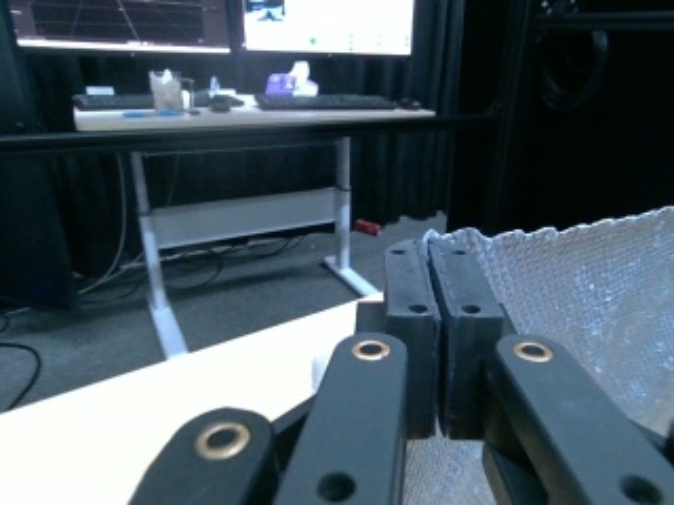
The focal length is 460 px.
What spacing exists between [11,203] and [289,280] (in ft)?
3.123

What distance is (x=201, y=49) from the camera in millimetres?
1477

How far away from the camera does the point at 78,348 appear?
1.533 meters

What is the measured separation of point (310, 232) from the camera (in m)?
2.376

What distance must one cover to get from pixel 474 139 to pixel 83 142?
3.649 ft

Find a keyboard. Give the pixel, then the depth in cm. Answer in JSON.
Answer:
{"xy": [327, 102], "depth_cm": 143.9}

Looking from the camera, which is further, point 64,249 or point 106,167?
point 106,167

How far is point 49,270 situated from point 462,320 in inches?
63.10

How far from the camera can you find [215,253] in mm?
2161

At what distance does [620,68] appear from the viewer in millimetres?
1181

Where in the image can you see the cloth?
(628, 306)

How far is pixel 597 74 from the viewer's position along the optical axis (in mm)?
1228

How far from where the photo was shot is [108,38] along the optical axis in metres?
1.354

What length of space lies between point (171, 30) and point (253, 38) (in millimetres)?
240

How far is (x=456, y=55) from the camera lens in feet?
7.819

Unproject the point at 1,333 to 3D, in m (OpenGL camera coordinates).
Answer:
(-1.099, -0.267, -1.603)

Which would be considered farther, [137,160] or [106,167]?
[106,167]

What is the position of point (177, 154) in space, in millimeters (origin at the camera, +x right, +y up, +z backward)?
(-604, 376, -1815)
